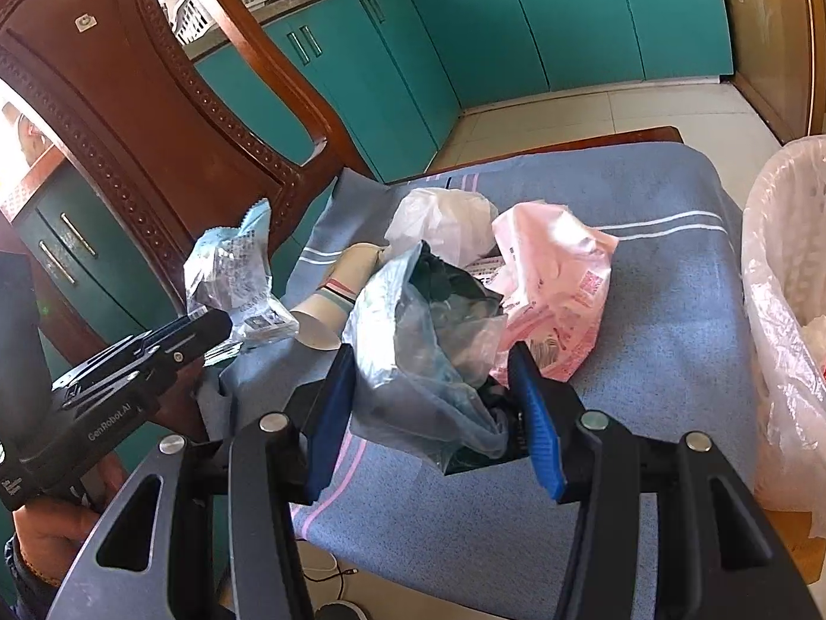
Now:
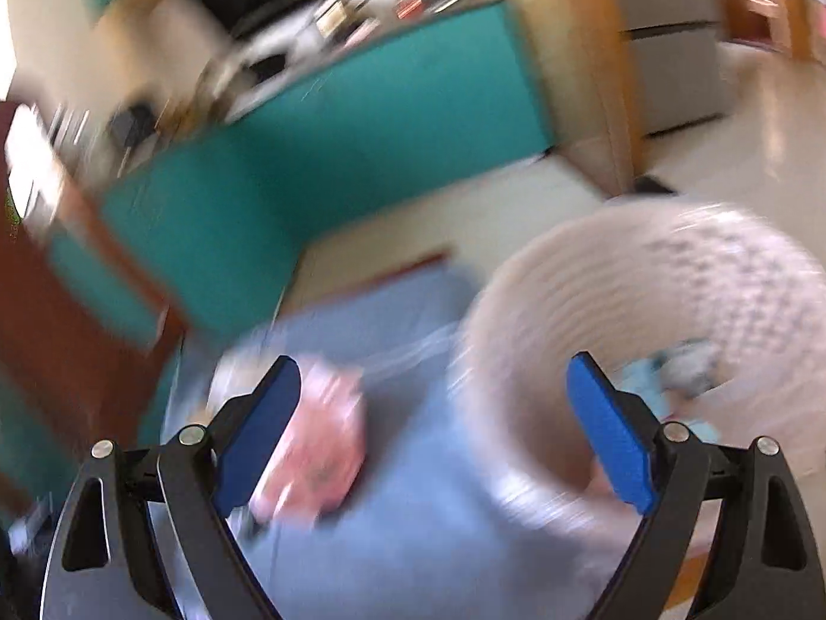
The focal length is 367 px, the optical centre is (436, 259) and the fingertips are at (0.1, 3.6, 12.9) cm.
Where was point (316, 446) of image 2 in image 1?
[560, 302]
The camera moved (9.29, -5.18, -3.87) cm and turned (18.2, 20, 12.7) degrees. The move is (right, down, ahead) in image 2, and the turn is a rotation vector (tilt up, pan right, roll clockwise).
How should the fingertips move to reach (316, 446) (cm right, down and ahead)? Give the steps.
Same point in image 1: (560, 302)
Lens distortion: too large to triangulate
Depth ≈ 22.7 cm
Right of the camera ≈ -8.6 cm
Down from the camera ≈ 13.4 cm
Offset = (right, down, depth) - fingertips = (-8.6, 13.4, 22.7) - (0.1, 3.6, 12.9) = (-8.7, 9.8, 9.8) cm
Between the fingers? no
